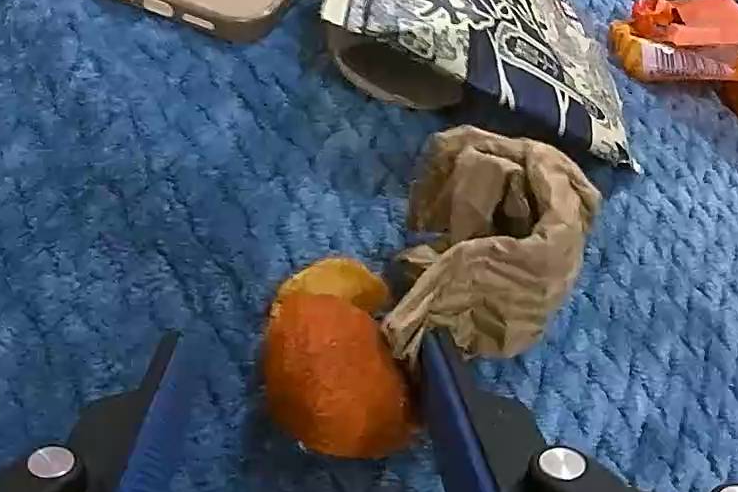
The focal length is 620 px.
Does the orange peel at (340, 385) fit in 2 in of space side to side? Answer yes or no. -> yes
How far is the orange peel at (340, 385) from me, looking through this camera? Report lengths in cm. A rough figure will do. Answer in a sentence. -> Relative to the camera, the orange peel at (340, 385) sits at a depth of 11 cm.
